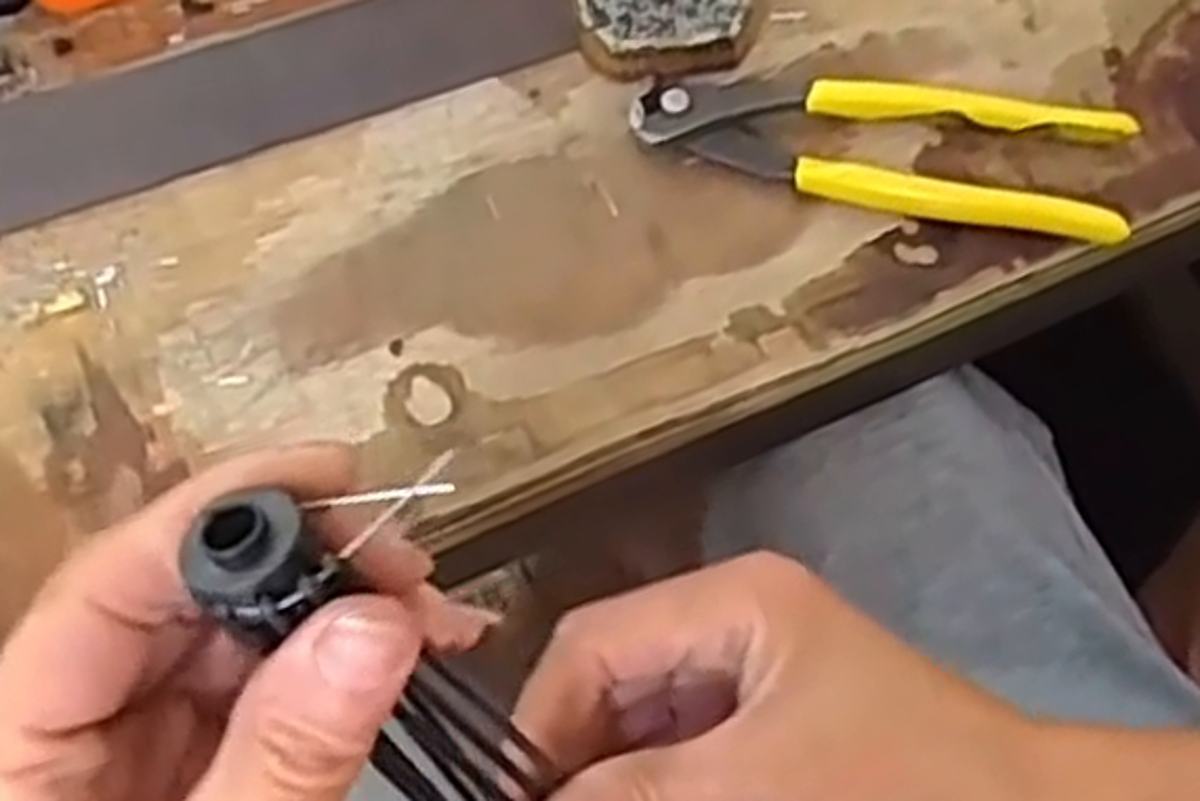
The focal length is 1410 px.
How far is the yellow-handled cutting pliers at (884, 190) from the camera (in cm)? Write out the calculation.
Edges: (643, 145), (1119, 213)
Real size parallel to the image plane ≈ 16.0 cm
Apparent size = √((1119 - 643)² + (213 - 145)²) = 481 px
Distance from the camera = focal length · real size / apparent size = 1410 · 16.0 / 481 = 46.9 cm
